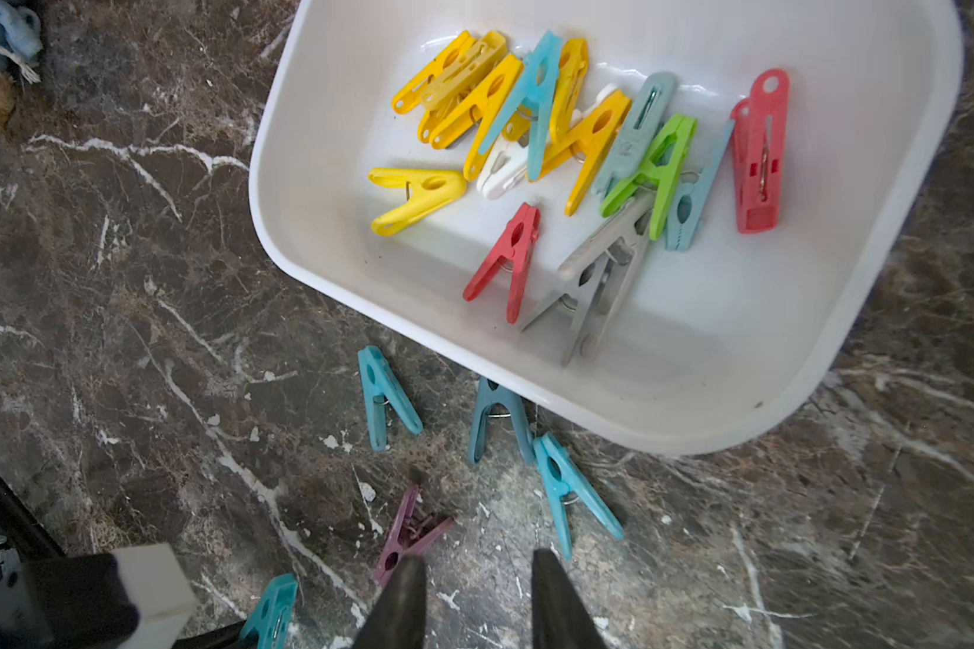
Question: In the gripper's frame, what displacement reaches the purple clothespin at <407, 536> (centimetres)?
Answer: It's 4.0 centimetres left, 10.1 centimetres down and 9.4 centimetres forward.

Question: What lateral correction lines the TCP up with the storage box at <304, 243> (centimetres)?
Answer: Something like 9.0 centimetres left.

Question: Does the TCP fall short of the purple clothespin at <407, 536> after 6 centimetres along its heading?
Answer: yes

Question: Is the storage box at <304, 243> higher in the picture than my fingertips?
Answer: Yes.

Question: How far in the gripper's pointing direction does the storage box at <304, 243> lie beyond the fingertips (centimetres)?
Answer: Close to 14.1 centimetres.

